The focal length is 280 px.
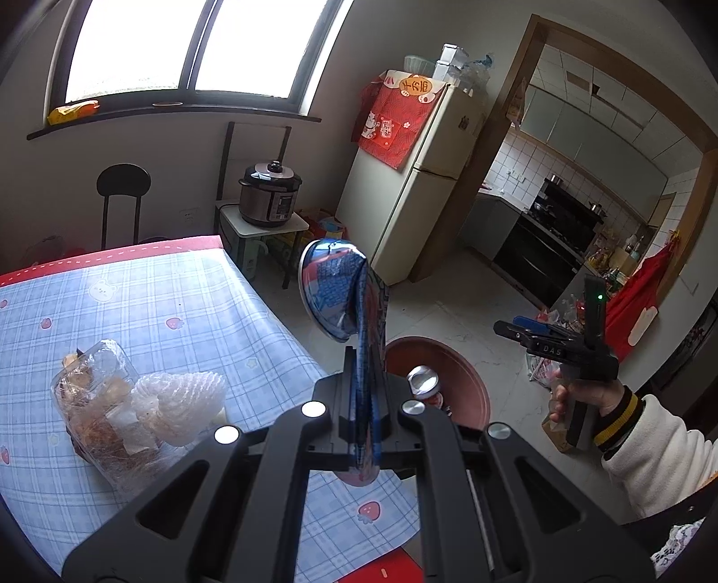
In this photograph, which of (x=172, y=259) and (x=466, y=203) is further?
(x=466, y=203)

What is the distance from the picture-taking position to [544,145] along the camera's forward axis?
2409 mm

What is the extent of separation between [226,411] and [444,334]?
167.6cm

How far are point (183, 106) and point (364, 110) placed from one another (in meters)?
1.022

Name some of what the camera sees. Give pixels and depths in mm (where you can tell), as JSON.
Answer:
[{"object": "desk", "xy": [188, 287], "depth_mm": 419}, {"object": "brown bin", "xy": [466, 385], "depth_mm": 546}, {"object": "white foam net", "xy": [184, 403]}, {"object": "flattened blue wrapper", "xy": [334, 292], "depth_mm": 103}]

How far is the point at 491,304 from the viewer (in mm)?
2370

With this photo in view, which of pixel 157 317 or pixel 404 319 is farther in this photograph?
pixel 404 319

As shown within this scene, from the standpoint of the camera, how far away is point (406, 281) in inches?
83.56

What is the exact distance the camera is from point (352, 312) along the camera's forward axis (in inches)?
4.16

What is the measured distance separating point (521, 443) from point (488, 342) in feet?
6.761

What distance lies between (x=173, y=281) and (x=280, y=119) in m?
1.210

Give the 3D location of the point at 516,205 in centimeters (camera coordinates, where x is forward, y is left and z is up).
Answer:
(273.9, -181.4, 96.2)

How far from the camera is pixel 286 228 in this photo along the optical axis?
127.9cm

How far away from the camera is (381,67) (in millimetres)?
1342

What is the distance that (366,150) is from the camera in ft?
4.878

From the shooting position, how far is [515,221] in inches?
106.19

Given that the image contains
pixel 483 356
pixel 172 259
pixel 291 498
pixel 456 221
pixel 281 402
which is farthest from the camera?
pixel 456 221

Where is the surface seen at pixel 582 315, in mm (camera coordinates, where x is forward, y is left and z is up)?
(1929, -2055, -253)
